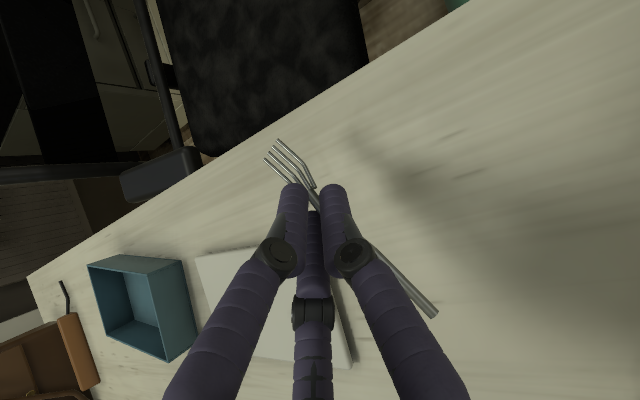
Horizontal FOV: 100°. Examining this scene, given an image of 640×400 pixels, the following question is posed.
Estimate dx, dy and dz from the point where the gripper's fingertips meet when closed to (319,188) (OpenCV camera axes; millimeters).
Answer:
(3, -17, 86)

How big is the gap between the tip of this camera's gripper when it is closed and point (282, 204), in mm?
19

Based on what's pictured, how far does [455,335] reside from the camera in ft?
0.608

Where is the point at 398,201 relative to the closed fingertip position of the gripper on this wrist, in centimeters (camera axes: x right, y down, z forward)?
(5.7, -0.7, 5.7)

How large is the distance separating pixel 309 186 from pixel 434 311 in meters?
0.085

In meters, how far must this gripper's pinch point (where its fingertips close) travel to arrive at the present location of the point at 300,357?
0.059

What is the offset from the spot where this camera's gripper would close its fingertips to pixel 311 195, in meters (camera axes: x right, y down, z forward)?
(-0.001, -0.010, 0.010)

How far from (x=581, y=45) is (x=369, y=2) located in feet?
3.035

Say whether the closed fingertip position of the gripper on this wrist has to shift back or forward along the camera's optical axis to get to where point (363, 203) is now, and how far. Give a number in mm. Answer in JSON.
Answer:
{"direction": "forward", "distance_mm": 70}

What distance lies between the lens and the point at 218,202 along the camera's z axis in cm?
28.0

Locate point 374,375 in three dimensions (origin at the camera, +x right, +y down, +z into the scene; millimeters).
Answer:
(45, 145, 225)

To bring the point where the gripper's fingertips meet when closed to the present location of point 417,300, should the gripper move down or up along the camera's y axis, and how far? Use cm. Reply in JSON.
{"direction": "down", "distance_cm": 4.0}

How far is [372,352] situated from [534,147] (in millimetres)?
185

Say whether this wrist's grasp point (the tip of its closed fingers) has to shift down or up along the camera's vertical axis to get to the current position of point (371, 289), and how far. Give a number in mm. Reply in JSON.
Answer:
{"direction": "down", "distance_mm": 18}

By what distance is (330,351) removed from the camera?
0.322ft

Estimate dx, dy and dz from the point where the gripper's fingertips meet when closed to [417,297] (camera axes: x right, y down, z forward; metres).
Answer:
(0.049, 0.039, -0.001)

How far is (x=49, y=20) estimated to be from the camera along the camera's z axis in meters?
0.468

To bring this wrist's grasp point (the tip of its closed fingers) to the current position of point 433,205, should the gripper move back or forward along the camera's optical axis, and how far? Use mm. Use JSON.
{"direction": "forward", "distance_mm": 46}

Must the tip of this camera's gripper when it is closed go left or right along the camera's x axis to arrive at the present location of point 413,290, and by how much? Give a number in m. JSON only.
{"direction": "right", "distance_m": 0.048}

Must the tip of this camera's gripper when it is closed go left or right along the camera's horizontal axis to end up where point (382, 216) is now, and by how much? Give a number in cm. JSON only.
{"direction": "right", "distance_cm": 4.8}
